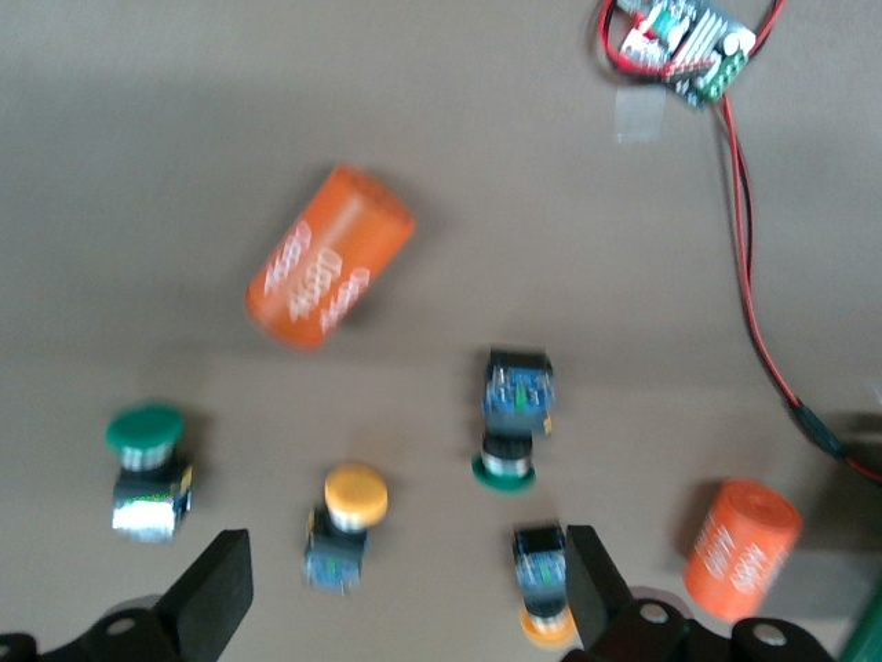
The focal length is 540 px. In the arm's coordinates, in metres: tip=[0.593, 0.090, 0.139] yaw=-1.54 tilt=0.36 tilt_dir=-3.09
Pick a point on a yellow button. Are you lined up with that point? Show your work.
Yellow button: pixel (356, 495)
Going straight down, the gripper lands at: (423, 331)
Gap right in the image ≈ -0.043 m
Gap up in the image ≈ -0.098 m
Image right, in the arm's axes = (cos(yaw), sin(yaw)) = (cos(-1.54), sin(-1.54)) = (0.031, -1.000)
Image up, in the arm's axes = (-sin(yaw), cos(yaw)) = (1.000, 0.031)
Move = gap right × image right + gap up × image up = -0.043 × (0.031, -1.000) + (-0.098) × (1.000, 0.031) = (-0.099, 0.040) m
New position = tip + move = (0.593, 0.090) + (-0.099, 0.040) = (0.494, 0.130) m
Distance to move = √((-0.099)² + 0.040²) = 0.107 m
Lined up (within 0.02 m)? 0.107 ≥ 0.02, so no
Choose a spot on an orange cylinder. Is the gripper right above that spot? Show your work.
Orange cylinder: pixel (353, 226)
Going straight down, the gripper lands at: (423, 331)
Gap right in the image ≈ -0.027 m
Gap up in the image ≈ 0.070 m
Image right, in the arm's axes = (cos(yaw), sin(yaw)) = (cos(-1.54), sin(-1.54)) = (0.031, -1.000)
Image up, in the arm's axes = (-sin(yaw), cos(yaw)) = (1.000, 0.031)
Move = gap right × image right + gap up × image up = -0.027 × (0.031, -1.000) + 0.070 × (1.000, 0.031) = (0.069, 0.029) m
New position = tip + move = (0.593, 0.090) + (0.069, 0.029) = (0.662, 0.119) m
Distance to move = √(0.069² + 0.029²) = 0.075 m
Lined up (within 0.02 m)? 0.075 ≥ 0.02, so no
